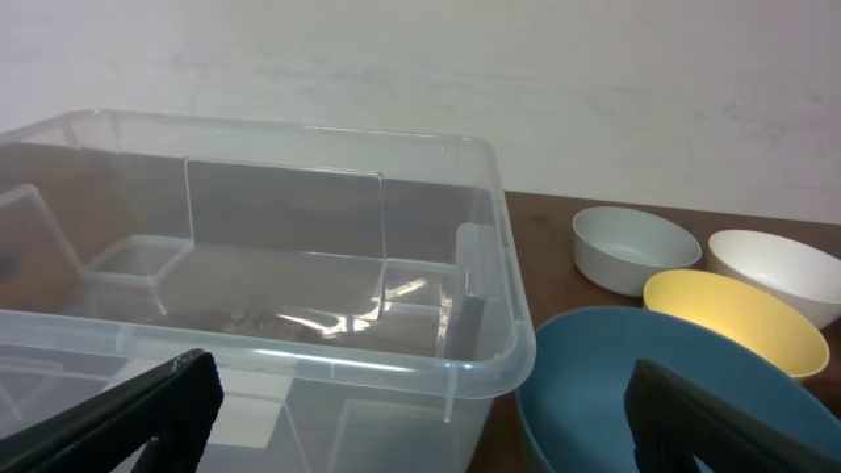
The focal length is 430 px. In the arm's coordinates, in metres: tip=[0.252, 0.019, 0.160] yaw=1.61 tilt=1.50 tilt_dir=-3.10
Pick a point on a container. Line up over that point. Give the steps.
Container: pixel (291, 247)
Spot straight below the gripper: below the image
Gap right in the image: about -0.133 m
Gap up in the image: about 0.323 m
Image right, in the arm's axes = (cos(yaw), sin(yaw)) = (cos(1.61), sin(1.61)) = (-0.039, 0.999)
Image up, in the arm's axes = (-sin(yaw), cos(yaw)) = (-0.999, -0.039)
Move = gap right * image right + gap up * image up = -0.133 * (-0.039, 0.999) + 0.323 * (-0.999, -0.039) = (-0.317, -0.145) m
Target = tip + move = (0.252, 0.019) + (-0.317, -0.145) = (-0.065, -0.126) m
Length of the move = sqrt((-0.317)^2 + (-0.145)^2) = 0.349 m
Already lined up (within 0.02 m)? 0.349 >= 0.02, so no
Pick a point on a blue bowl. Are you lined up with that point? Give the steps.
Blue bowl: pixel (594, 340)
Spot straight below the gripper: below the image
Gap right in the image: about 0.128 m
Gap up in the image: about 0.165 m
Image right, in the arm's axes = (cos(yaw), sin(yaw)) = (cos(1.61), sin(1.61)) = (-0.039, 0.999)
Image up, in the arm's axes = (-sin(yaw), cos(yaw)) = (-0.999, -0.039)
Move = gap right * image right + gap up * image up = 0.128 * (-0.039, 0.999) + 0.165 * (-0.999, -0.039) = (-0.170, 0.121) m
Target = tip + move = (0.252, 0.019) + (-0.170, 0.121) = (0.082, 0.140) m
Length of the move = sqrt((-0.170)^2 + 0.121^2) = 0.209 m
Lined up (within 0.02 m)? 0.209 >= 0.02, so no
